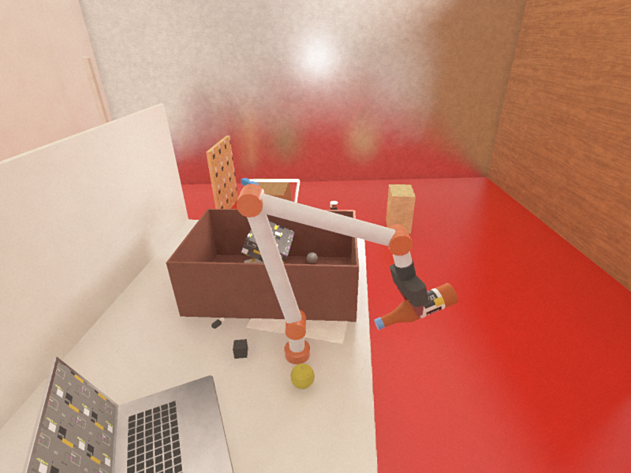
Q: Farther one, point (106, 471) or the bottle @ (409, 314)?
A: The bottle @ (409, 314)
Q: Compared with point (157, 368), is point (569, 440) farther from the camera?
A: Yes
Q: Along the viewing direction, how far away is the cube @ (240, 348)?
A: 1.048m
